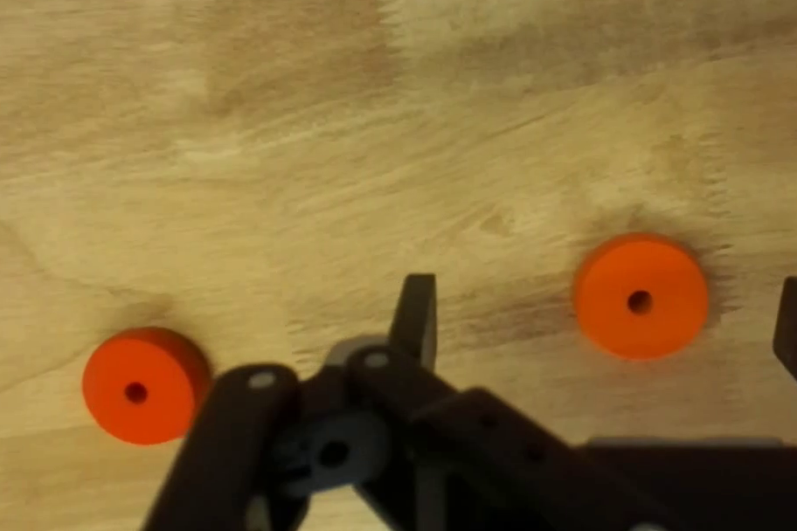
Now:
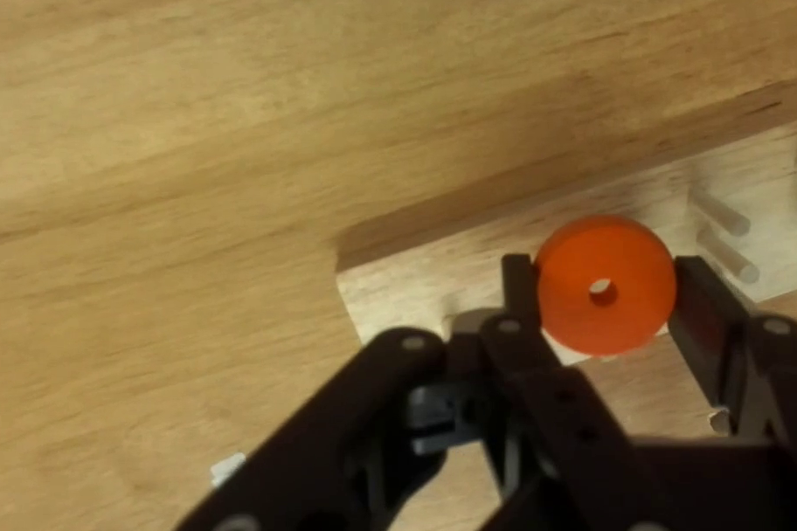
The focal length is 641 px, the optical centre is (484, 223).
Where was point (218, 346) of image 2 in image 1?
out of view
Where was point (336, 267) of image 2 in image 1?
out of view
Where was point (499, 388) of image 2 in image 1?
on the gripper
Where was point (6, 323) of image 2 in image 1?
out of view
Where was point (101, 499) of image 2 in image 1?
out of view
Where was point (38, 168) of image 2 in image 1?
out of view
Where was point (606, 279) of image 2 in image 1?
moved
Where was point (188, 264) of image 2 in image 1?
out of view
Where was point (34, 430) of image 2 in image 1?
out of view
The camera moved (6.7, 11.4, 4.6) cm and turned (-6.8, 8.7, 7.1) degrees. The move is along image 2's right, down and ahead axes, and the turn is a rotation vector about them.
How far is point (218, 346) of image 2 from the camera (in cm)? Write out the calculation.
In image 1: out of view, so can't triangulate
Estimated depth ≈ 19.7 cm
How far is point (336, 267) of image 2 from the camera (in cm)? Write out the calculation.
In image 1: out of view, so can't triangulate
Estimated depth ≈ 19.2 cm
